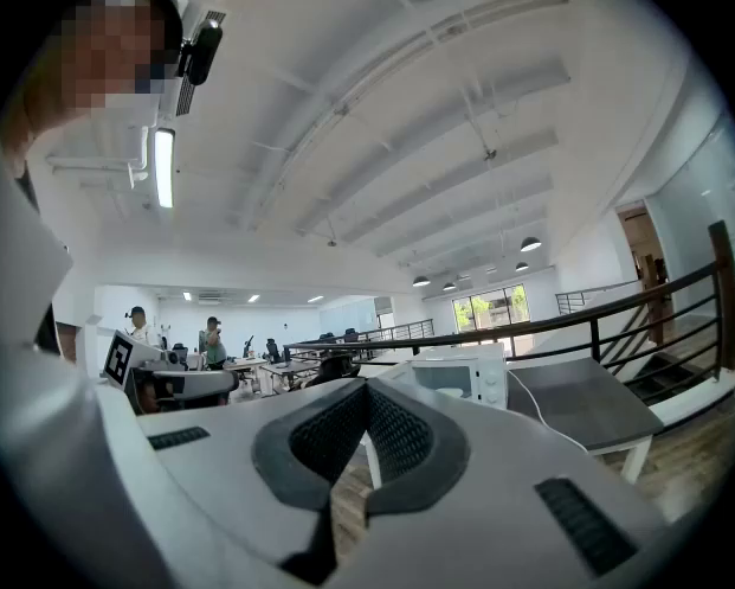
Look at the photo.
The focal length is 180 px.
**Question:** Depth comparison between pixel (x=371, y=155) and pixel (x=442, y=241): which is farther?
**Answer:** pixel (x=442, y=241)

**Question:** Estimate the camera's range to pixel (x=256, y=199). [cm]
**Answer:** 266

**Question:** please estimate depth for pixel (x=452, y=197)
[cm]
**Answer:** 373

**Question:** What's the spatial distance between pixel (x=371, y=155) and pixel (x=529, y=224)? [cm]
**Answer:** 540

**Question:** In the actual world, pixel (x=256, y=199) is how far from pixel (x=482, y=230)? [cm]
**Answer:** 625

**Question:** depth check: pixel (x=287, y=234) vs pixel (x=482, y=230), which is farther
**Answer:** pixel (x=482, y=230)

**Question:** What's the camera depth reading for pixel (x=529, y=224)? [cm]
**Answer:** 428

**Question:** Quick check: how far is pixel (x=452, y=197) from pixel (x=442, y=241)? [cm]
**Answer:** 214

